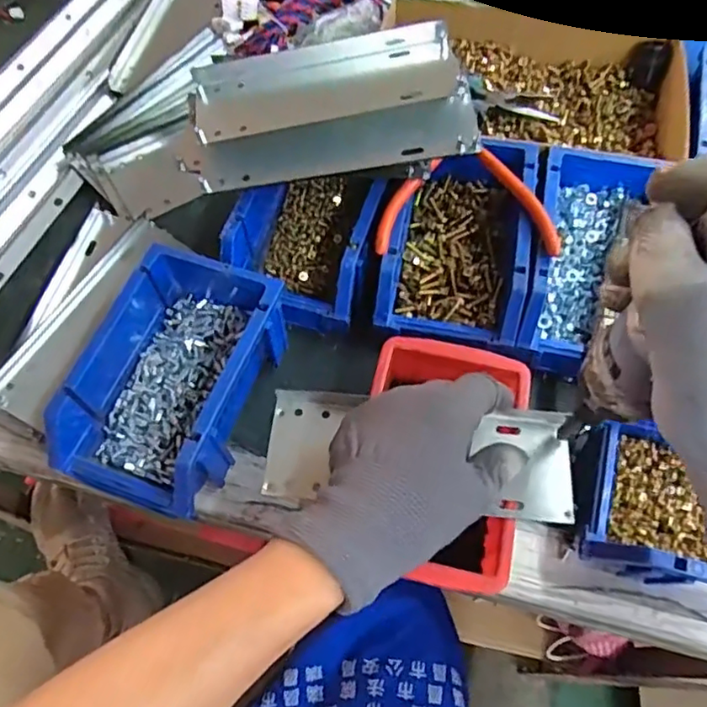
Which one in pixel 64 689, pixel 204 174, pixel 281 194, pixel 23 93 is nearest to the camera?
pixel 64 689

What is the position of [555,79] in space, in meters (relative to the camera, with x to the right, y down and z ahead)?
(0.192, -0.261, 0.567)

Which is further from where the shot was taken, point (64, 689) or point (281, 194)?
point (281, 194)

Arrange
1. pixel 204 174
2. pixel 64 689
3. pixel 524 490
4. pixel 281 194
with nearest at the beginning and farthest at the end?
1. pixel 64 689
2. pixel 524 490
3. pixel 204 174
4. pixel 281 194

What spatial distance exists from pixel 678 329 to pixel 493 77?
17.57 inches

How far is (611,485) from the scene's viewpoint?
364 millimetres

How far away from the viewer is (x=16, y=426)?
16.42 inches

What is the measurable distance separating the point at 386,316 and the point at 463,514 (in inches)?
6.47

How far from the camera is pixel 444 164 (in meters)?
0.486

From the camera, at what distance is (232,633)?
259mm

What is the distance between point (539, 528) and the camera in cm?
39.2

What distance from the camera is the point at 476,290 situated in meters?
0.438

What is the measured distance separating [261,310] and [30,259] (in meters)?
0.229

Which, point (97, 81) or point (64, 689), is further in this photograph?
point (97, 81)

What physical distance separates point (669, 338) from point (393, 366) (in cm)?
22.7

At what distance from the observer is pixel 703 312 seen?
0.176m

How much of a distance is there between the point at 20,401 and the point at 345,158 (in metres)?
0.281

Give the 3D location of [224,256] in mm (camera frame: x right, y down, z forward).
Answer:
(-92, -69, 423)

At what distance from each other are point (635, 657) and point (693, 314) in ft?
2.120

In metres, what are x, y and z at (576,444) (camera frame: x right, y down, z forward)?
(0.156, 0.064, 0.417)

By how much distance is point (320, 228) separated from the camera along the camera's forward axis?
0.476 m

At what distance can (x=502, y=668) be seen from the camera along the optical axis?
1021 millimetres

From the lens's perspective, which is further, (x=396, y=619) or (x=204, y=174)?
(x=396, y=619)
